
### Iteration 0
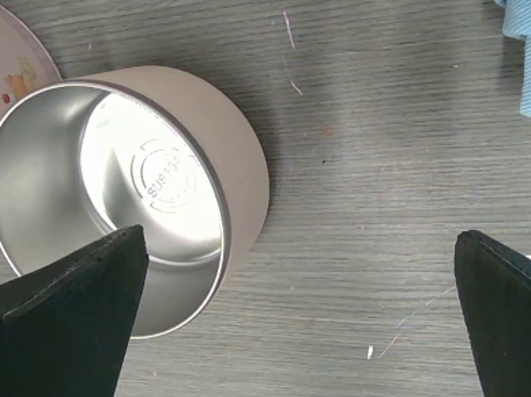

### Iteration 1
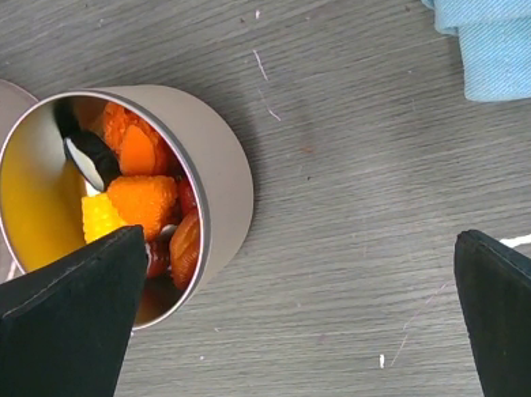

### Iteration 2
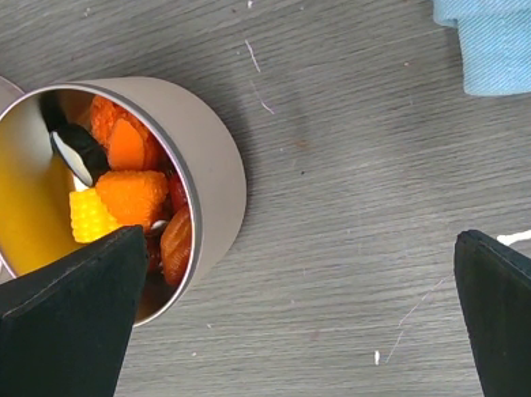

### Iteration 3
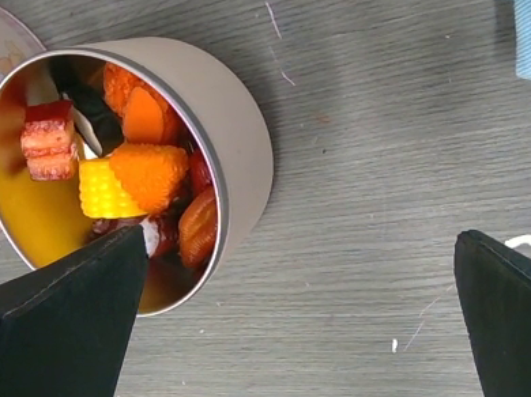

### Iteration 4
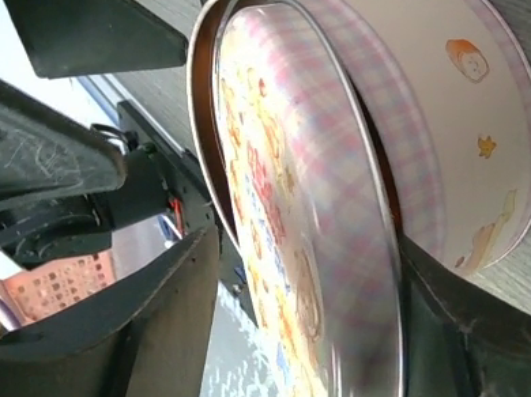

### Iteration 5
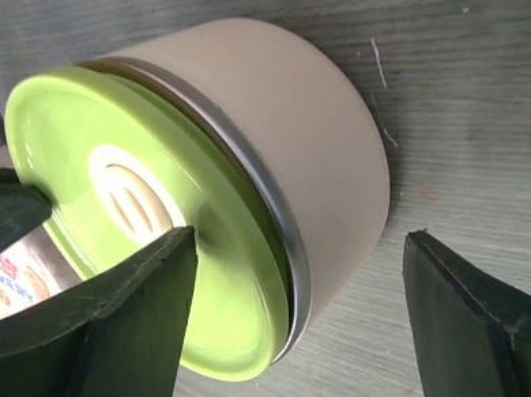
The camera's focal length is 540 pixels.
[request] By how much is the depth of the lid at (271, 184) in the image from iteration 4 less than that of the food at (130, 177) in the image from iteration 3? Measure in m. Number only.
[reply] 0.083
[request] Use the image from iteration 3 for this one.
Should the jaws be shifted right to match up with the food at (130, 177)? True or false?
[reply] False.
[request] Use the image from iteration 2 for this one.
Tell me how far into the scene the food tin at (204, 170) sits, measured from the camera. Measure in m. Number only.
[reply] 0.228
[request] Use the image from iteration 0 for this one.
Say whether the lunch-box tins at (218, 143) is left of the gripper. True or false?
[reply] True.
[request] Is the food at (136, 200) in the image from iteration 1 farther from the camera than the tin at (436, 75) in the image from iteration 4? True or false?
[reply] True.
